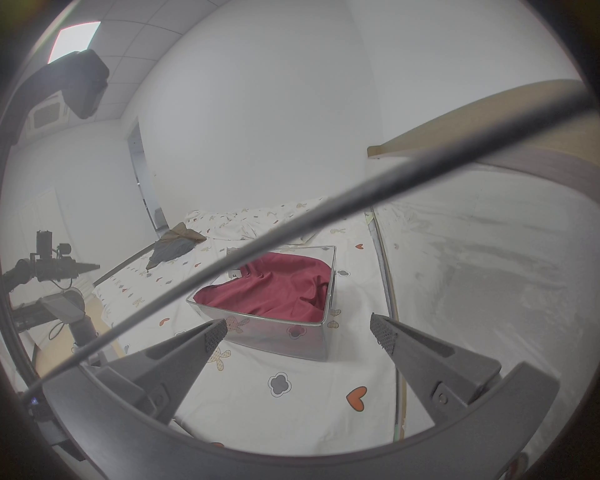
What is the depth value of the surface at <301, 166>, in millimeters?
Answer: 1241 millimeters from the camera.
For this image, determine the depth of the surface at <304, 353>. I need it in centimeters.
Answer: Close to 27.8 centimeters.
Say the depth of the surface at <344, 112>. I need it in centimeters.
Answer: Looks like 97.5 centimeters.
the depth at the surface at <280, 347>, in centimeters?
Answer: Close to 28.4 centimeters.
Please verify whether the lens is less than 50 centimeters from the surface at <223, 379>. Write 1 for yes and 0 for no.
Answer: 1
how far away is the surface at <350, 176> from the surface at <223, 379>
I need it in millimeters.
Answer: Somewhere around 1331 millimeters.
